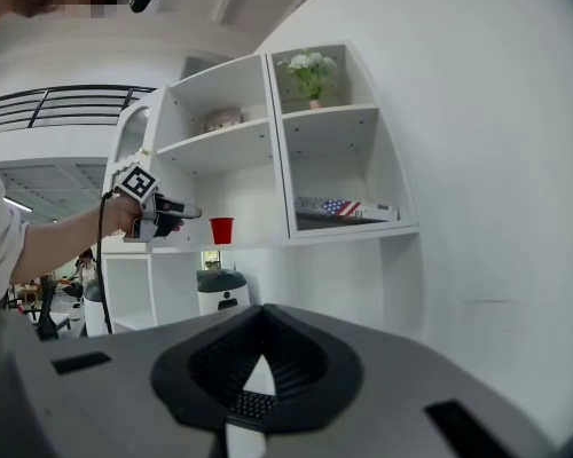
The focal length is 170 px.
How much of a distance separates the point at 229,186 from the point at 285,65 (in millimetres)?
489

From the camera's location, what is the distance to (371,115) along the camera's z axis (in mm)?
389

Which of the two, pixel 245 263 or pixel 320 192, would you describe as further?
pixel 245 263

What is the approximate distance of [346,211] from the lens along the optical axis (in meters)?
0.40

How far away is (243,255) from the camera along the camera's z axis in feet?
5.60

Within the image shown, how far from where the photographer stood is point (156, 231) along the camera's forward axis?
13.01 inches

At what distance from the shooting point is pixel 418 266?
13.64 inches

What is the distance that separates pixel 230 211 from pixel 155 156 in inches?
13.22

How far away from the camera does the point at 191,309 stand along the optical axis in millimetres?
567

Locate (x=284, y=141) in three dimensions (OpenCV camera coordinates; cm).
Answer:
(-0.1, -21.0, 38.5)

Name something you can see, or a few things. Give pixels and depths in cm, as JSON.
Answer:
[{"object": "cup", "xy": [222, 228], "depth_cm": 46.5}]

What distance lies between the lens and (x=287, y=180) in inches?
14.87

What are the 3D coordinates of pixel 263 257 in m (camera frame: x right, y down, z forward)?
(-0.192, 0.235, 1.415)

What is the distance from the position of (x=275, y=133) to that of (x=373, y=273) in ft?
1.96

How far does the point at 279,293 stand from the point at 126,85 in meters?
3.49

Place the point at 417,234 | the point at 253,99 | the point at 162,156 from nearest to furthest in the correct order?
the point at 417,234
the point at 162,156
the point at 253,99

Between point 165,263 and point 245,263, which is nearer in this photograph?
point 165,263

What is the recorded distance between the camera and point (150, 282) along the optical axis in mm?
401
